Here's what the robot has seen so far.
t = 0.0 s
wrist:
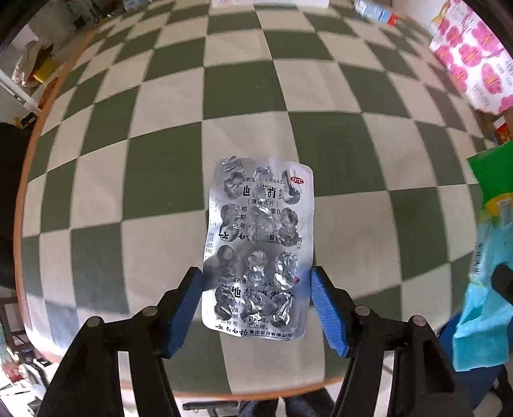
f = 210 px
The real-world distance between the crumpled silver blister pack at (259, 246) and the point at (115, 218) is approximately 0.136 m.
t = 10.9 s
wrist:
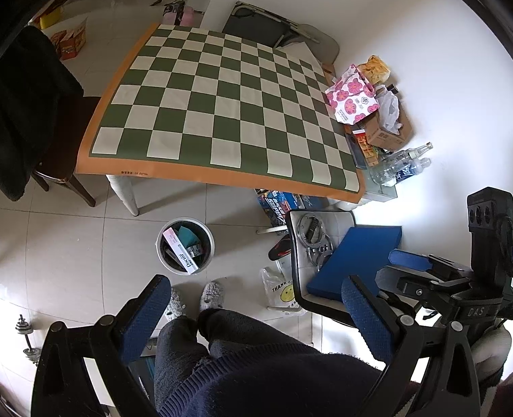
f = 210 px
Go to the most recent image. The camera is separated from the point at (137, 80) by 0.426 m.
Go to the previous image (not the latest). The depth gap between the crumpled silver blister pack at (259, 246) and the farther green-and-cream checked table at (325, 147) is 0.059 m.
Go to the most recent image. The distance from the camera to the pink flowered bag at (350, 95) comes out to 0.697 m.
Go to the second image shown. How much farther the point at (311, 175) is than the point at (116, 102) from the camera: 0.220 m.
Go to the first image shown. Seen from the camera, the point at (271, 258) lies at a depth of 0.111 m.
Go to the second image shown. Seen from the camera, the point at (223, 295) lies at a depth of 1.051 m.
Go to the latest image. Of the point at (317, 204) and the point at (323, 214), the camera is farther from the point at (317, 204).
